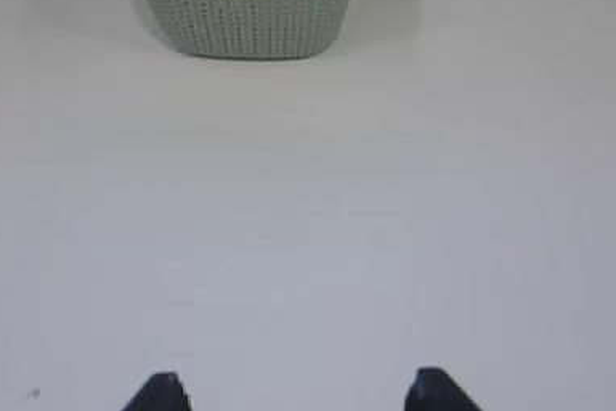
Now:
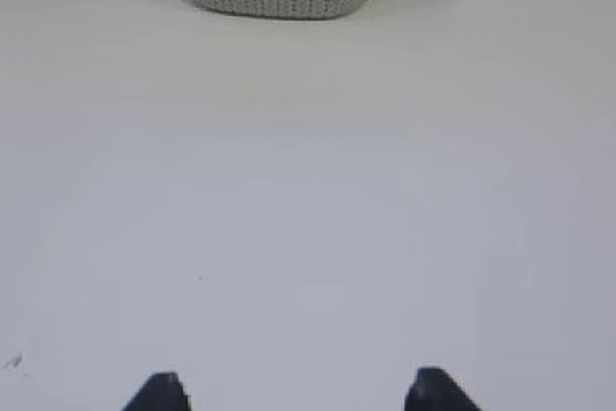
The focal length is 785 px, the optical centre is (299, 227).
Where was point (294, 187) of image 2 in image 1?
[276, 220]
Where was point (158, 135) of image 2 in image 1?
[150, 177]
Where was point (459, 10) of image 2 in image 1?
[421, 44]
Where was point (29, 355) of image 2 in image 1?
[46, 387]
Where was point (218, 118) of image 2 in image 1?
[205, 158]
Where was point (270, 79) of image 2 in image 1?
[250, 119]
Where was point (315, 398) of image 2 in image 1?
out of view
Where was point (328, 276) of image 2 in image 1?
[309, 302]
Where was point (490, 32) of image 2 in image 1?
[450, 64]
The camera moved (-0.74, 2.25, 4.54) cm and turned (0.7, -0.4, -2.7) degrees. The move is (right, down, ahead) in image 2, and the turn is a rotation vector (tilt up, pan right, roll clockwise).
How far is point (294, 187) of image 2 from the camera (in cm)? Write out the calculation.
Same point in image 1: (276, 220)
Lens distortion: small
Corrected for the turn = (276, 220) rotated by (-0.7, 0.4, 2.7) degrees = (282, 229)
Shift in y = 229 - 187 = 42 px
Pixels from centre = 229 - 227 = 2 px
Depth = (focal length · move down - pixels from centre · move ahead) / shift = (785 · 2.25 - 2 · 4.54) / 42 = (1766.25 - 9.08) / 42 = 1757.17 / 42 = 41.8 cm
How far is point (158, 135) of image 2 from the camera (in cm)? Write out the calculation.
Same point in image 1: (150, 177)
Lens distortion: small
Corrected for the turn = (150, 177) rotated by (-0.7, 0.4, 2.7) degrees = (158, 180)
Shift in y = 180 - 135 = 45 px
Pixels from centre = 180 - 227 = -47 px
Depth = (focal length · move down - pixels from centre · move ahead) / shift = (785 · 2.25 - (-47) · 4.54) / 45 = (1766.25 - (-213.38)) / 45 = 1979.63 / 45 = 44.0 cm
